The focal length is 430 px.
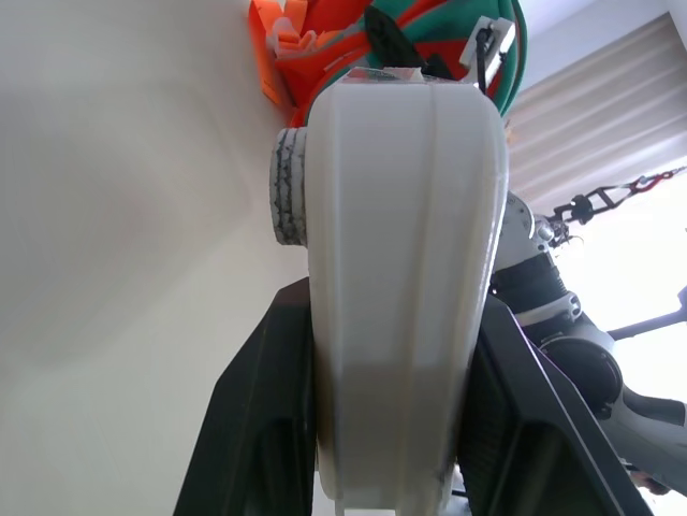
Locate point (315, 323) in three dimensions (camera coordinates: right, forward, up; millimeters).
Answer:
(-4, 63, -9)

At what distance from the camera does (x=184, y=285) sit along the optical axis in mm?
200

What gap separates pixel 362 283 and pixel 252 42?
0.386 metres

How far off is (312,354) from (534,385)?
32 millimetres

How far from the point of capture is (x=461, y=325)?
0.197ft

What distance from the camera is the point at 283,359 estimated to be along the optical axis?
0.061m

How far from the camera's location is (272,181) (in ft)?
0.217

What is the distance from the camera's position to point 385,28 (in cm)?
38.7

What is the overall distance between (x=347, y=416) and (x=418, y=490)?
0.021 meters

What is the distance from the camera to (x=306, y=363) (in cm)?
6.1

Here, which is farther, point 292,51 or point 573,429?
point 292,51

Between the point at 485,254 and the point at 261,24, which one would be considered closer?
the point at 485,254

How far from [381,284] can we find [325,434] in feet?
0.095

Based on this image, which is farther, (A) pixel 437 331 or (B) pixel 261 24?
(B) pixel 261 24

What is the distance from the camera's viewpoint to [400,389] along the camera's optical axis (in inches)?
2.51

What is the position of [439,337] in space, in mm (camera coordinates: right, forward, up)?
(14, 60, -11)

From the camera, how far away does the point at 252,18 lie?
398 mm

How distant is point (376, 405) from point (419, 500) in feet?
0.074

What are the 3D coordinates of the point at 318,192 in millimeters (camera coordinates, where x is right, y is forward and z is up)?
(-4, 59, 9)

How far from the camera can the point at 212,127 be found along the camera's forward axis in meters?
0.267

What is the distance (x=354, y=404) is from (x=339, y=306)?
0.017 m
